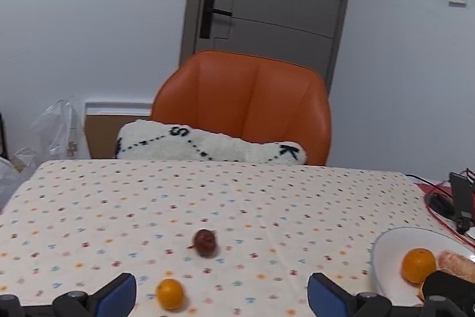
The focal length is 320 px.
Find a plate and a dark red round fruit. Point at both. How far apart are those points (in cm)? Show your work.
Plate: at (392, 245), depth ≈ 32.5 cm
Dark red round fruit: at (204, 239), depth ≈ 31.2 cm
Gap in the image plane ≈ 21.1 cm
Depth gap = 32.5 - 31.2 = 1.3 cm
Distance = √(gap in the image plane² + depth gap²) = √(21.1² + 1.3²) = 21.1 cm
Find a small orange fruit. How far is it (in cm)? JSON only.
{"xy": [418, 264], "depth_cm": 29.0}
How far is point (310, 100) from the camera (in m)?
0.75
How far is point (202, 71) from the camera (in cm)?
80.6
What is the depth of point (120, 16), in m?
1.33
